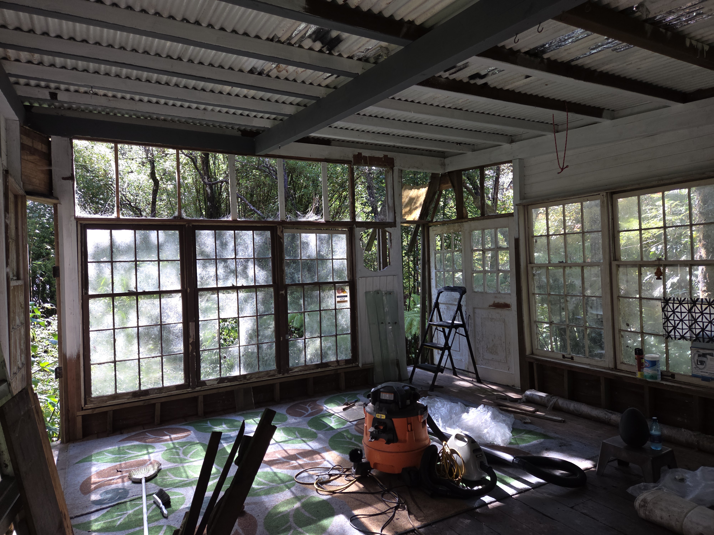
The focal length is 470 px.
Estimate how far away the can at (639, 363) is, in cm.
416.5
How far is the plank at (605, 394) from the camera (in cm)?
462.3
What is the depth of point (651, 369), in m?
3.998
